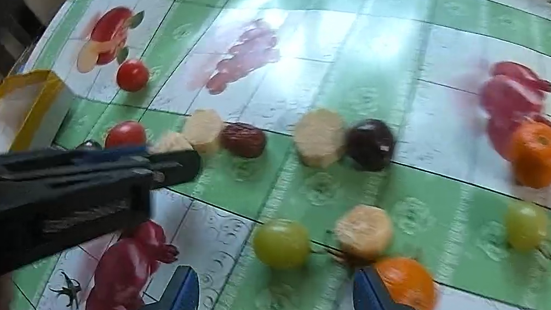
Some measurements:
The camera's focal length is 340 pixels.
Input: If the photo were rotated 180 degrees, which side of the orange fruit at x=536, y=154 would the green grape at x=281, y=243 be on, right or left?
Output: right
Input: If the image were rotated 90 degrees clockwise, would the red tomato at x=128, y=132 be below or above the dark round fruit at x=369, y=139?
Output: above
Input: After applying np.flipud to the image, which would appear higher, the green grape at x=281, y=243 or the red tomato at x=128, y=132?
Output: the green grape
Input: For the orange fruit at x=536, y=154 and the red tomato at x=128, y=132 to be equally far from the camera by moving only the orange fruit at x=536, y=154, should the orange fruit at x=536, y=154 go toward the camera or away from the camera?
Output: away from the camera
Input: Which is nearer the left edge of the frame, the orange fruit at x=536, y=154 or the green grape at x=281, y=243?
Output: the green grape
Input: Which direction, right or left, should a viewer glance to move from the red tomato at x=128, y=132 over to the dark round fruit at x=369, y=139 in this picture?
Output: right
